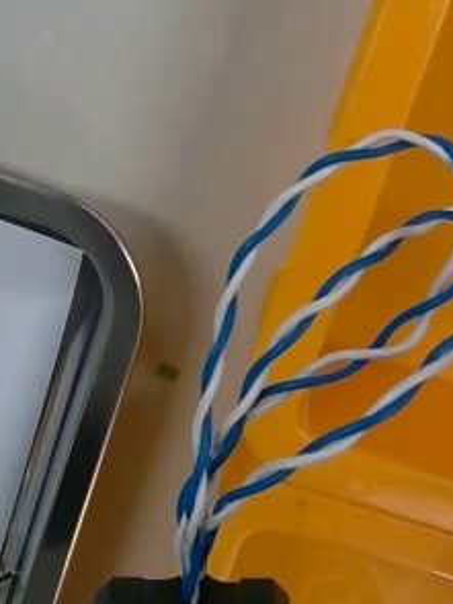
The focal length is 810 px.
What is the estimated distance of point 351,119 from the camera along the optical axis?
198 millimetres

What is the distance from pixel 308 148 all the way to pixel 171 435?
0.115 meters

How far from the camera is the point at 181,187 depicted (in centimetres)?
27.2

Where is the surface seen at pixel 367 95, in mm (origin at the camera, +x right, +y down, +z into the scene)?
(35, -51, 195)

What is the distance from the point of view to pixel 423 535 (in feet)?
0.769

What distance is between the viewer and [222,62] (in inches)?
10.18

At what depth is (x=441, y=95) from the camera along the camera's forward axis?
10.20 inches

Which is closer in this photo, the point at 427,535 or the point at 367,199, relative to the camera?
the point at 367,199

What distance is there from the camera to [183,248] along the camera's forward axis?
10.98 inches

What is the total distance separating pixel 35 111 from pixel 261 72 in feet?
0.251

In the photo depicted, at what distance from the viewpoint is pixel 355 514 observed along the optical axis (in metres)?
0.233

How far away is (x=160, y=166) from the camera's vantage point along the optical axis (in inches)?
10.62

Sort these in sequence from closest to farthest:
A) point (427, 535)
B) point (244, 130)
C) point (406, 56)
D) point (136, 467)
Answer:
point (406, 56) → point (427, 535) → point (244, 130) → point (136, 467)

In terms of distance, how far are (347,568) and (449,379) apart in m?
0.082

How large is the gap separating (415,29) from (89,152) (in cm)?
12.2

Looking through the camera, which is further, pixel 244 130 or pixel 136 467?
pixel 136 467

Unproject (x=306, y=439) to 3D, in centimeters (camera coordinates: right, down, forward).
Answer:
(2.1, 3.7, 22.6)

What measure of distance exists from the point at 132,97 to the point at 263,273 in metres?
0.075

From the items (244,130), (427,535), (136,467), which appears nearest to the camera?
(427,535)

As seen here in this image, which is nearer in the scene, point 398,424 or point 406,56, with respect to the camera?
point 406,56

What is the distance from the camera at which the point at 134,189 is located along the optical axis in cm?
27.2

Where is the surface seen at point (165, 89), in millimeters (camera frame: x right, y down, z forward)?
(-20, -71, 262)

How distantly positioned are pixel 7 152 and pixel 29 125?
1.2cm
